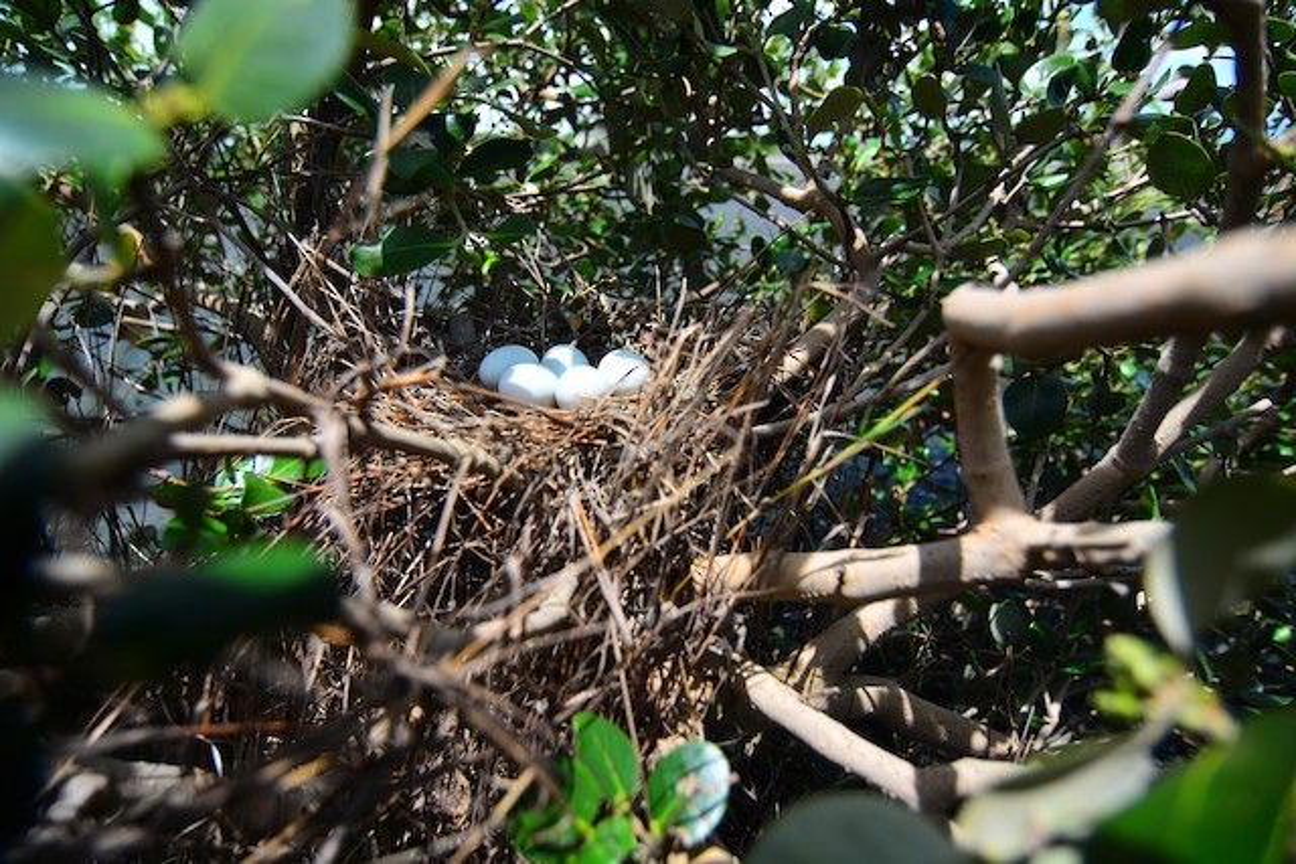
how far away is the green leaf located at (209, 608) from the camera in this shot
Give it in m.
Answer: 0.345 m
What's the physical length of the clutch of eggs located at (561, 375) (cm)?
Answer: 11.1 cm
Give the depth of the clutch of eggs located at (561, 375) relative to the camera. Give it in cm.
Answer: 78.7 cm
